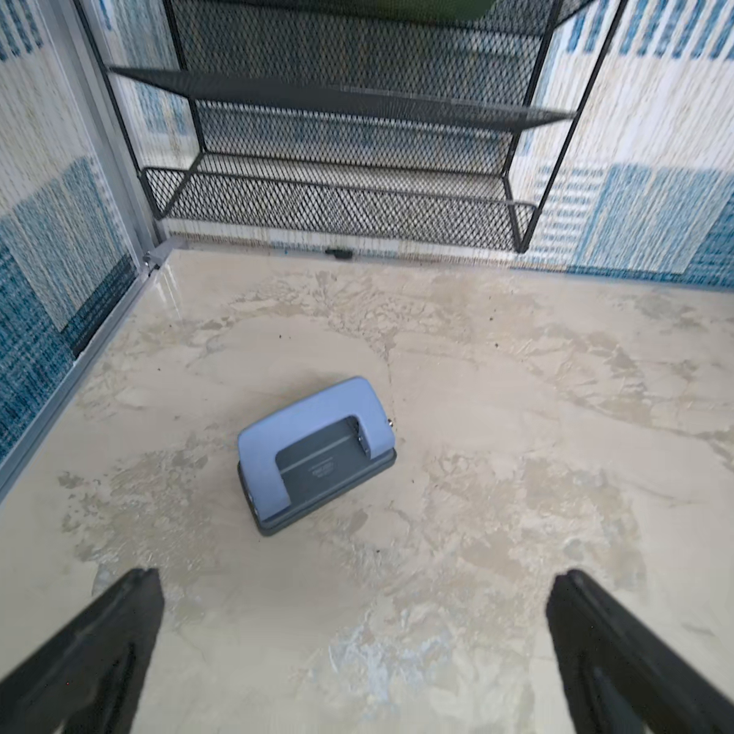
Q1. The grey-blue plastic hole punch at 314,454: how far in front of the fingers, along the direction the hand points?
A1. Approx. 6.4 inches.

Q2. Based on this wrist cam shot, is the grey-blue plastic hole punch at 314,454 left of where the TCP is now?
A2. Yes.

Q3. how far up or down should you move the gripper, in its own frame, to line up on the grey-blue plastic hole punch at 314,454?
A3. Down 3.8 inches.

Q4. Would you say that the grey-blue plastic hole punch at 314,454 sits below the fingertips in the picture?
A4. No.

